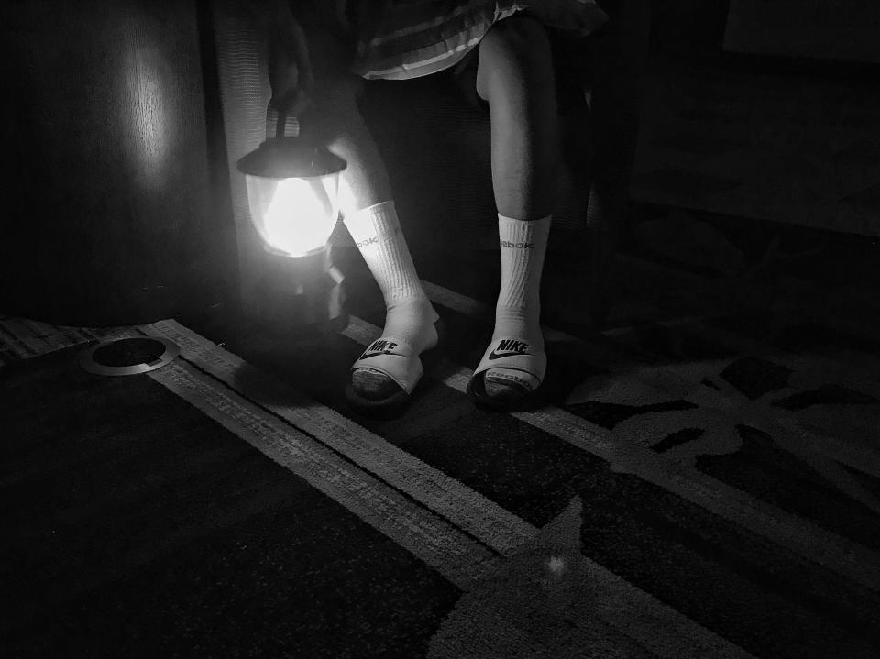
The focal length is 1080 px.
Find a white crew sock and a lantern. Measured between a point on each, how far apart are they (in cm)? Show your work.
White crew sock: at (520, 285), depth ≈ 146.0 cm
Lantern: at (295, 228), depth ≈ 150.8 cm
Difference across the image ≈ 32.2 cm
Depth difference = 150.8 - 146.0 = 4.8 cm
Distance = √(difference across the image² + depth difference²) = √(32.2² + 4.8²) = 32.6 cm
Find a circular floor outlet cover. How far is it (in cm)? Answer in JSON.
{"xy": [129, 356], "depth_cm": 151.4}
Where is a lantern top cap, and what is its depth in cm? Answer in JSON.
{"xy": [291, 159], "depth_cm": 138.2}
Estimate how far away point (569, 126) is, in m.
1.49
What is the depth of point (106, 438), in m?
1.32
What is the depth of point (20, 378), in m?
1.45
